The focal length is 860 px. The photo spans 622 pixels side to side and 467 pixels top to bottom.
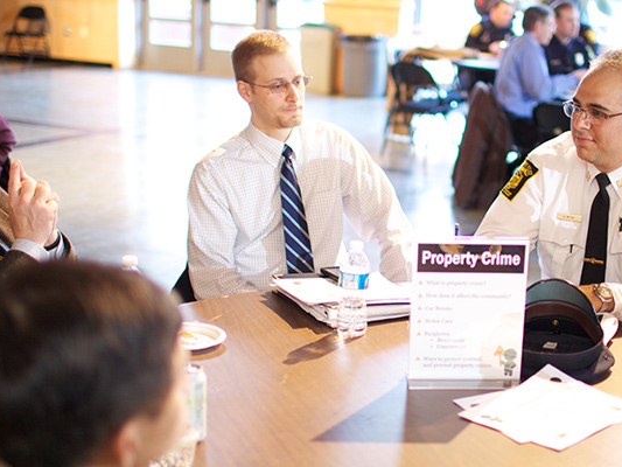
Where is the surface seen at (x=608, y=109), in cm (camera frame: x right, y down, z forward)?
(82, -34, 230)

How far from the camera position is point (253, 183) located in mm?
2707

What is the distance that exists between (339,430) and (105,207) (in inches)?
181

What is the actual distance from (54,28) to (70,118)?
6.32 meters

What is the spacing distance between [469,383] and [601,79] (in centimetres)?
109

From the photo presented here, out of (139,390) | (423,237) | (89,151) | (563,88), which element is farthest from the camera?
(89,151)

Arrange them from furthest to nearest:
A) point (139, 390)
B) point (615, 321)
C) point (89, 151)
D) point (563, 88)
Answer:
point (89, 151), point (563, 88), point (615, 321), point (139, 390)

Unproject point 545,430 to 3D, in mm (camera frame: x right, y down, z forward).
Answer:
(412, 346, 1472)

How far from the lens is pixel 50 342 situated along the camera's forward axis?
2.77 ft

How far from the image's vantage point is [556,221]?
96.5 inches

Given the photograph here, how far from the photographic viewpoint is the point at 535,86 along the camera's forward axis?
20.0 ft

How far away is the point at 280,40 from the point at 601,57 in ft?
3.35

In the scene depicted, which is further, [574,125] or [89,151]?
[89,151]

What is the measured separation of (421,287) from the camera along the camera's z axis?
1627 millimetres

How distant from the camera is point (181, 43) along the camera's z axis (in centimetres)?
1436

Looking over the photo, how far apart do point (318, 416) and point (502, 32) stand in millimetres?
7877

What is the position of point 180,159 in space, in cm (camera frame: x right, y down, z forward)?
(-109, -63, 738)

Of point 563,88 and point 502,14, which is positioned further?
point 502,14

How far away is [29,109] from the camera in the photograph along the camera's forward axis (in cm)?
973

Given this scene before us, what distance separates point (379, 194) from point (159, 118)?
691cm

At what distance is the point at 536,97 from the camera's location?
6154mm

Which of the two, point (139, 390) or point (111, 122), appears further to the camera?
point (111, 122)

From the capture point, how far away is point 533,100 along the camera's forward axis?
622 centimetres
